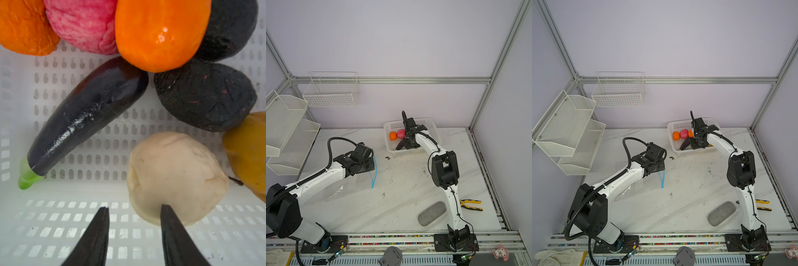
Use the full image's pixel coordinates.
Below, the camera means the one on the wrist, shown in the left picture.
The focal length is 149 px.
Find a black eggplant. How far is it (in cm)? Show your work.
Location: (89, 115)
Edges: (61, 102), (89, 137)
Span in the image = √((89 − 61)² + (137 − 102)²) = 45 px
Actual span ≈ 3.7 cm
Depth = focal length × actual span / span in the image = 149 × 3.7 / 45 = 12.3 cm
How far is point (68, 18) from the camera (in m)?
0.10
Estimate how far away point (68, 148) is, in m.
0.13
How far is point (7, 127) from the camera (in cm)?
15.1
